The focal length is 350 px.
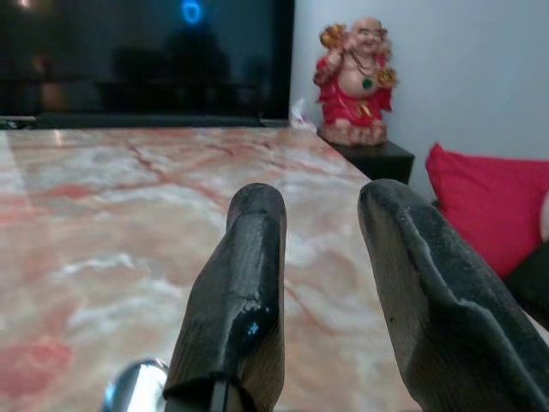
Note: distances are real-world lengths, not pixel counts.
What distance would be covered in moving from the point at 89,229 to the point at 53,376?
17.6cm

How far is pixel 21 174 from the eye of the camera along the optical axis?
47.9cm

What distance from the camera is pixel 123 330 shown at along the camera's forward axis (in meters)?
0.228

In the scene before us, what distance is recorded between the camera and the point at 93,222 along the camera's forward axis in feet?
1.171

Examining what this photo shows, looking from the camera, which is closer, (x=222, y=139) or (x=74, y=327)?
(x=74, y=327)

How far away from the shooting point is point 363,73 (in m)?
1.272

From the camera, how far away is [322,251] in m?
0.323

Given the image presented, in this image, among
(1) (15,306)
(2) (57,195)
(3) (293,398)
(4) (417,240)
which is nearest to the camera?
(4) (417,240)

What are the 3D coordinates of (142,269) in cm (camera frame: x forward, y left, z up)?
(28.6, 11.0, -5.8)

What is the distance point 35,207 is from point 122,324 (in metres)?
0.241

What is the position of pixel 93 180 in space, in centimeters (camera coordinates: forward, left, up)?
(46.5, 24.7, 2.8)

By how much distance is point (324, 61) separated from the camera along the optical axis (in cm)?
125.4

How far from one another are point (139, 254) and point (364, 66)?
121.0cm

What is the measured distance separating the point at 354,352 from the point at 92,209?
318mm

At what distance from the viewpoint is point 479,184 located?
2.691ft

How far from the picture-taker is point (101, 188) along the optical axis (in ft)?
1.447

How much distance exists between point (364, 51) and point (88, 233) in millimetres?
1226

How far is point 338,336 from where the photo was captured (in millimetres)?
229

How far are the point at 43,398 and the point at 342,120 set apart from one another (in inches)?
50.35

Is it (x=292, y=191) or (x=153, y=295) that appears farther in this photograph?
(x=292, y=191)

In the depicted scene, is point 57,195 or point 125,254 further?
point 57,195

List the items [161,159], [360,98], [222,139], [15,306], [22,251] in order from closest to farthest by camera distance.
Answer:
[15,306], [22,251], [161,159], [222,139], [360,98]

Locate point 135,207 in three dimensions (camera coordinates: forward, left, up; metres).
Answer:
(0.392, 0.159, -0.007)
